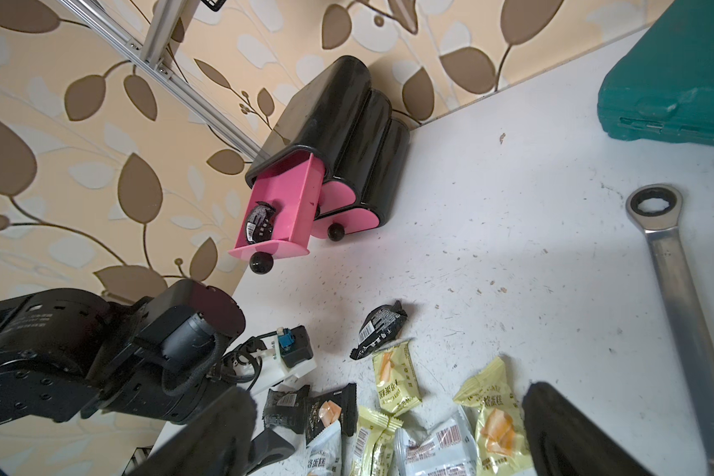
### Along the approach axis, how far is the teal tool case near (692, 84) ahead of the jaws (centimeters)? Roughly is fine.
19 cm

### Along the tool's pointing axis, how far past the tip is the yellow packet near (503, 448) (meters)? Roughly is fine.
0.06 m

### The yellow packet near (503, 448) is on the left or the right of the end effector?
Right

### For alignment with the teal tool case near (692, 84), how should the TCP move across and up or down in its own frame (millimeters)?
Right 240 mm and up 95 mm

